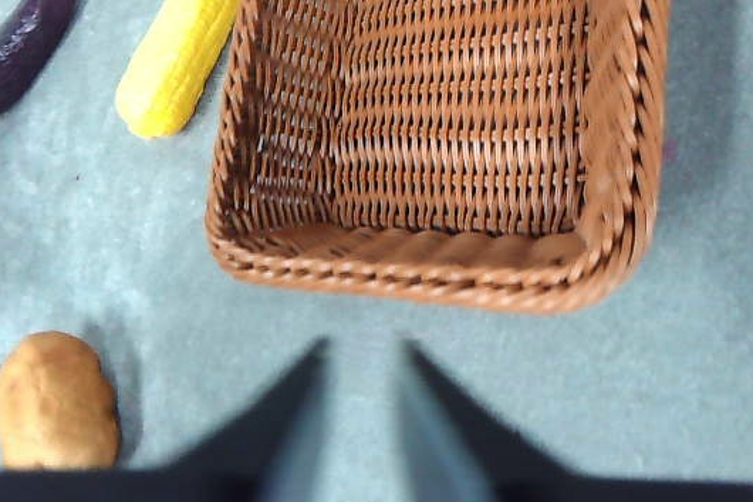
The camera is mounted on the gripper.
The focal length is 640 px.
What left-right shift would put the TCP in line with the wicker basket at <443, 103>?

3.5 cm right

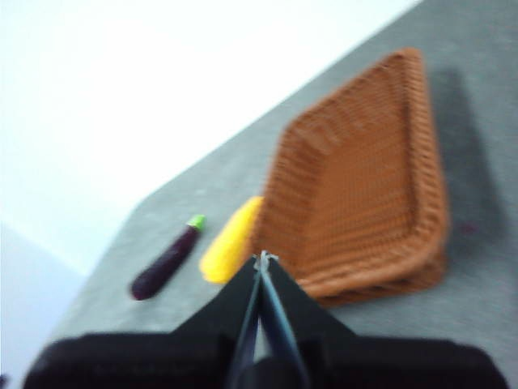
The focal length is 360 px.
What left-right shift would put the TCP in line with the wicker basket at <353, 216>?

8.9 cm right

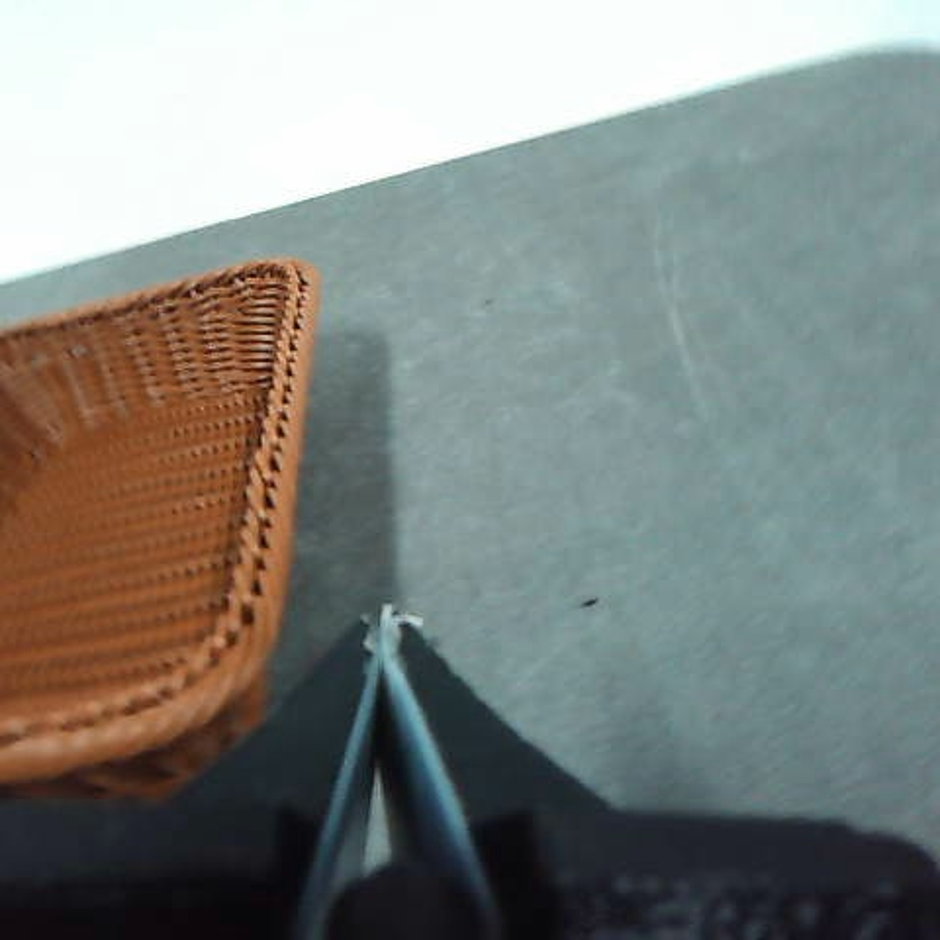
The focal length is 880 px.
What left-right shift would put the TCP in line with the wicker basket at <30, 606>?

14.4 cm left

